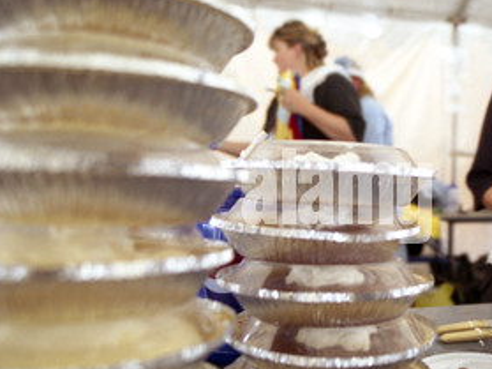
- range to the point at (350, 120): 2051 millimeters.
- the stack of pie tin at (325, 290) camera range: 605 millimeters.
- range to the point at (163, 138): 511 millimeters.
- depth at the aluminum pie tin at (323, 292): 592 millimeters.
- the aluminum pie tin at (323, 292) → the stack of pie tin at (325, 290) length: 13 millimeters.
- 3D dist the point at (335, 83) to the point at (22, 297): 1716 millimeters.
